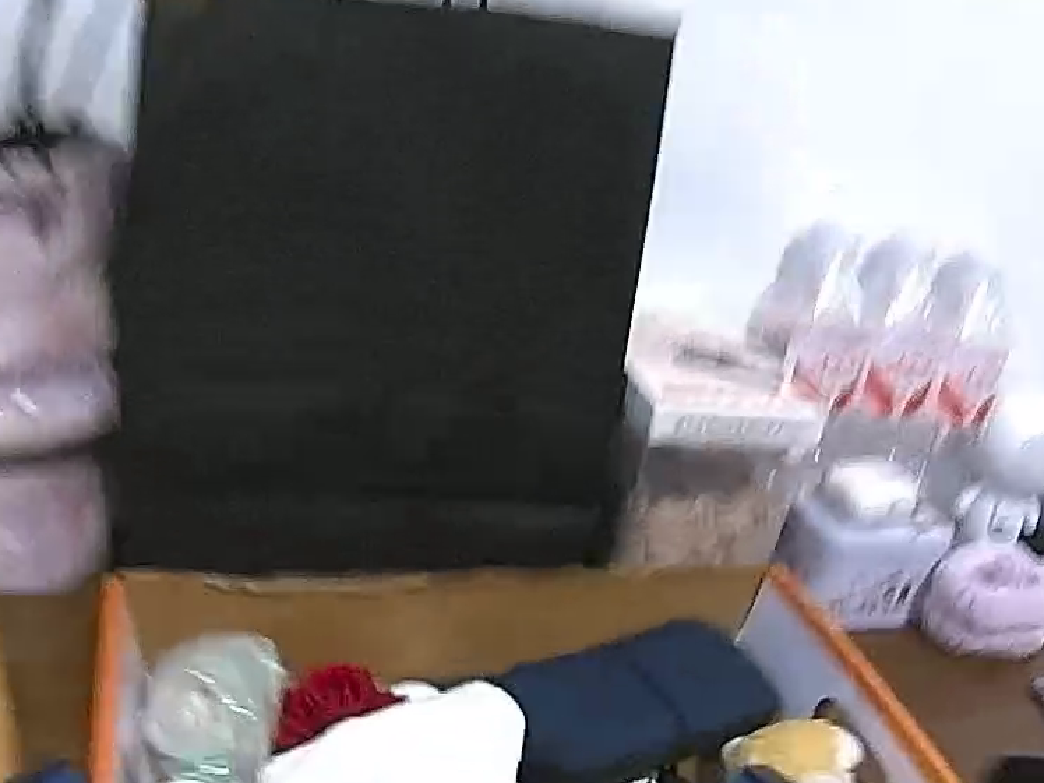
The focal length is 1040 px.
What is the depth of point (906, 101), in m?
0.569
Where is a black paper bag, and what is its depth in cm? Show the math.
Pixel: (390, 277)
Edge pixels: (109, 267), (629, 321)
Apparent span = √((629 - 109)² + (321 - 267)²) = 523 px
True span ≈ 25.6 cm
Depth = focal length · true span / apparent span = 1040 · 25.6 / 523 = 50.9 cm
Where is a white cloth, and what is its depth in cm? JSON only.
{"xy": [405, 772], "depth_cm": 40.7}
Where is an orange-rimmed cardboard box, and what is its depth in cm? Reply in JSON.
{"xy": [868, 692], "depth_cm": 42.8}
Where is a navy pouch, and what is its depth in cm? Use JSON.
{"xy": [635, 702], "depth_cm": 45.4}
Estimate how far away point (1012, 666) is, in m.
0.574
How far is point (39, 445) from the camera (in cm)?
49.9
